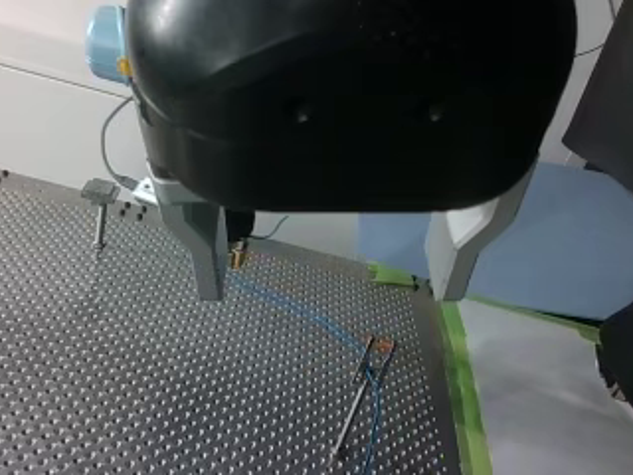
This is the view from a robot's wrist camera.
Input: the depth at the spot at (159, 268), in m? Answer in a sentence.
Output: Looking through the camera, the spot at (159, 268) is about 0.907 meters away.
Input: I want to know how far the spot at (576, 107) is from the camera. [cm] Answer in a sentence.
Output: In this image, the depth of the spot at (576, 107) is roughly 165.5 centimeters.
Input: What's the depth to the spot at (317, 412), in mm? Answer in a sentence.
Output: The spot at (317, 412) lies at roughly 733 millimeters from the camera.
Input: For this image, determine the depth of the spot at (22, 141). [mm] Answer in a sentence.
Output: The distance from the camera to the spot at (22, 141) is 1460 millimeters.
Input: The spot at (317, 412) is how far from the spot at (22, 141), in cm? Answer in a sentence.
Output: Taking depth into account, the spot at (22, 141) and the spot at (317, 412) are 112.1 centimeters apart.
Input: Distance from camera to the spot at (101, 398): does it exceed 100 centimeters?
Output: no
